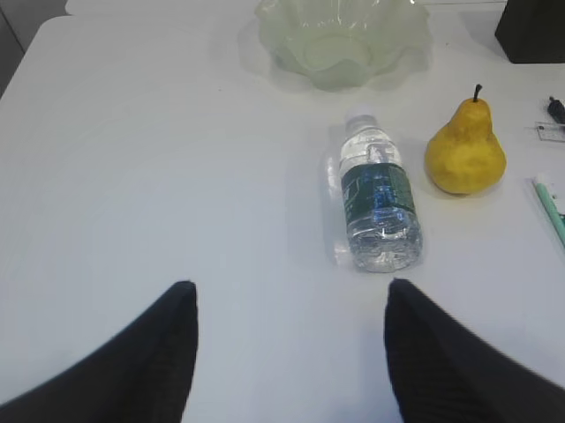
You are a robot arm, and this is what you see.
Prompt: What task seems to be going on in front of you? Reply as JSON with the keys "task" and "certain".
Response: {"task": "tabletop pick-and-place, with the next object to pick up unclear", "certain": false}

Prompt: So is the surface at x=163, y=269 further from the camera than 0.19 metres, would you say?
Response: yes

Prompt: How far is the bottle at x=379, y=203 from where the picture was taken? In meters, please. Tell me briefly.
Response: The camera sees the bottle at x=379, y=203 at a depth of 0.358 metres.

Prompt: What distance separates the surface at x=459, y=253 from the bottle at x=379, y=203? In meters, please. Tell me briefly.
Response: The 3D distance between the surface at x=459, y=253 and the bottle at x=379, y=203 comes to 0.098 metres.

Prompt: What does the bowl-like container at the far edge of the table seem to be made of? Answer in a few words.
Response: Translucent plastic or glass

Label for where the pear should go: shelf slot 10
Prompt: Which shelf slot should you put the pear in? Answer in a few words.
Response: Shelf slot 10

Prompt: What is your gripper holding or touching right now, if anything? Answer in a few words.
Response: Nothing

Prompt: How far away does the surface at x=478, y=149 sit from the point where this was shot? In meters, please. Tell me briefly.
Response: Seen from the camera, the surface at x=478, y=149 lies at a depth of 0.393 metres.

